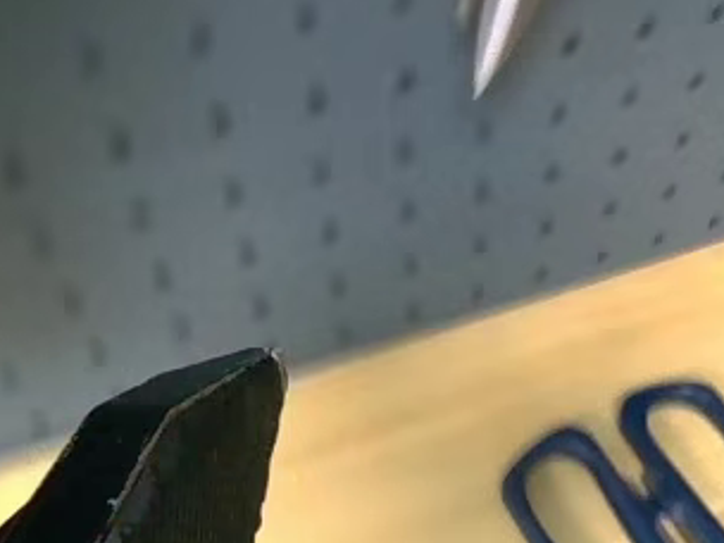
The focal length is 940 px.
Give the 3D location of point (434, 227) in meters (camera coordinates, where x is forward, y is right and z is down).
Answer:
(0.300, 0.024, -0.014)

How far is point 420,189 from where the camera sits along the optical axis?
28.7 centimetres

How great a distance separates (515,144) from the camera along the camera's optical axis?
0.931 ft

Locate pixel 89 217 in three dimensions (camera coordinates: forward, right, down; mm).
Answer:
(261, -70, -14)

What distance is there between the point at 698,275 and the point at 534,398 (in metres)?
0.084

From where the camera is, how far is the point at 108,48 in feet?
0.740

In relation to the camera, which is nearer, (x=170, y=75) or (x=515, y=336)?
(x=170, y=75)

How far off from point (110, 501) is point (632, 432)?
246mm

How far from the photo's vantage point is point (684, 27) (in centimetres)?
26.6

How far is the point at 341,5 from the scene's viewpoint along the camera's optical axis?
0.761 feet

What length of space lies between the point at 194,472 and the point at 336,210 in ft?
0.671

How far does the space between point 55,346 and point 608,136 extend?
17.9cm

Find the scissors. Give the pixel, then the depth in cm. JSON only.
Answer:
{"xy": [687, 532], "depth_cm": 26.9}

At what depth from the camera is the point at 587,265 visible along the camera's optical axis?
1.091ft

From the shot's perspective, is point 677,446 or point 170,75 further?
point 677,446

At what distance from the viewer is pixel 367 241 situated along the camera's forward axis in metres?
0.296

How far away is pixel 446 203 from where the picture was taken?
0.966 ft
